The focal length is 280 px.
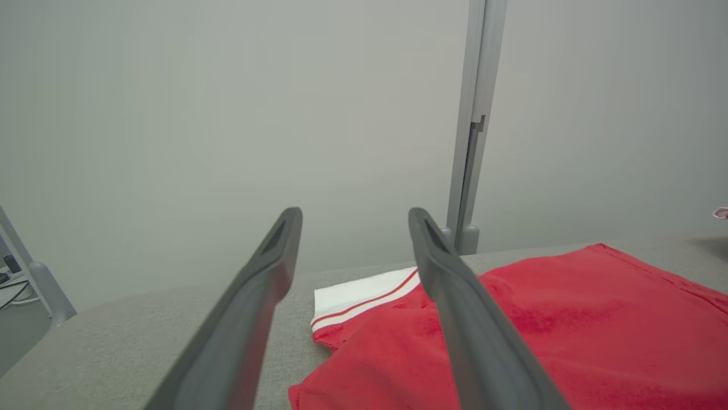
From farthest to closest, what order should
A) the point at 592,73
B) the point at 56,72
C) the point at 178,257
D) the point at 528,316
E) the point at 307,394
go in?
1. the point at 178,257
2. the point at 592,73
3. the point at 56,72
4. the point at 528,316
5. the point at 307,394

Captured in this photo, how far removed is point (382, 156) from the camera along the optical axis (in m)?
0.57

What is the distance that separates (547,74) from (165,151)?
2.458ft

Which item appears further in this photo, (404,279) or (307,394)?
(404,279)

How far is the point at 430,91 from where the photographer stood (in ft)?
1.72

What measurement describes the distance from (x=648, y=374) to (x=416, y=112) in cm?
46.7

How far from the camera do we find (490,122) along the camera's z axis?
1.848 feet

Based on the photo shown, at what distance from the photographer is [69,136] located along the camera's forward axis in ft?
1.60

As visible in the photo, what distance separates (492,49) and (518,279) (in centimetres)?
42.1

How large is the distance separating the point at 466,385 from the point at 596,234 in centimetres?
88.9

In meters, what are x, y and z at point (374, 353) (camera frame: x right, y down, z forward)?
(0.007, 0.104, 0.184)

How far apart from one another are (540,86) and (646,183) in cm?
41.8

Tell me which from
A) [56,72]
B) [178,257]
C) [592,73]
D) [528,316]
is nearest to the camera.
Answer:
[528,316]

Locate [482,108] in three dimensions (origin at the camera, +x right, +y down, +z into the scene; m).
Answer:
(0.235, -0.177, 0.552)

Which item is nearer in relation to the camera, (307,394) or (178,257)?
(307,394)

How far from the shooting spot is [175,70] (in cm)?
46.5

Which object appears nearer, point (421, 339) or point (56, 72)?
point (421, 339)

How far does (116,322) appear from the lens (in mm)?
308

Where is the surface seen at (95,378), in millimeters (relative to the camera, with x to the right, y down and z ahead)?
(-245, 166, 238)

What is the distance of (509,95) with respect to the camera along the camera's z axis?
0.54 meters

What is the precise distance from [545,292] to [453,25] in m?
0.44

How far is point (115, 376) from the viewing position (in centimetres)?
24.0

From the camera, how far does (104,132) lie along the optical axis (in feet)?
1.62
